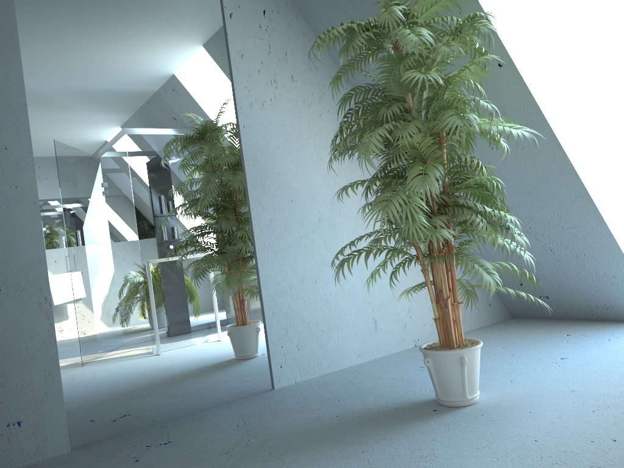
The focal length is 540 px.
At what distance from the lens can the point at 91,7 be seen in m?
2.76

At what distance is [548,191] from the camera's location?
3.27 m

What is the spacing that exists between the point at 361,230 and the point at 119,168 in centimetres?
158

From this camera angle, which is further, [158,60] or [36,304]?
[158,60]

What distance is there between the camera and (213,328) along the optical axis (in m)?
2.96

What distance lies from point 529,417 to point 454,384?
333 mm

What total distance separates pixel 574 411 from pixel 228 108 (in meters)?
2.32

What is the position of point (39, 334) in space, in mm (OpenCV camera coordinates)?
(-1249, 462, 2475)

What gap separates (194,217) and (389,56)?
53.2 inches

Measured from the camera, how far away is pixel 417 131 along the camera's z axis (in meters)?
2.40

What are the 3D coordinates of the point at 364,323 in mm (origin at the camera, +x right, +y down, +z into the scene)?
(344, 586, 3525)

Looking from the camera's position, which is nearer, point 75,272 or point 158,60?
point 75,272

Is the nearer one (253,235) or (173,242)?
(173,242)

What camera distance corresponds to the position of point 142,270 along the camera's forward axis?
2776 millimetres

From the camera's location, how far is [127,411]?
2.67 m

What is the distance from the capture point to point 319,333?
10.9 ft

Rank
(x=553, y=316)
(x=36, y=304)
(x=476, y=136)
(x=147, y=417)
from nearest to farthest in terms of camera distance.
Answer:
(x=36, y=304) < (x=147, y=417) < (x=476, y=136) < (x=553, y=316)

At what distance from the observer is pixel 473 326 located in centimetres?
411

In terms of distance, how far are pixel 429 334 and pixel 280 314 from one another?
1.24 metres

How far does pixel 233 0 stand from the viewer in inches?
126

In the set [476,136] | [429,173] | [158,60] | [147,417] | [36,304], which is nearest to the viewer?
[429,173]

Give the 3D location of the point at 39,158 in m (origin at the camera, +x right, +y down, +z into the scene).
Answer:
(-1.29, -0.36, 2.56)

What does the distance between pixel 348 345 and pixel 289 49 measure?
1.91m
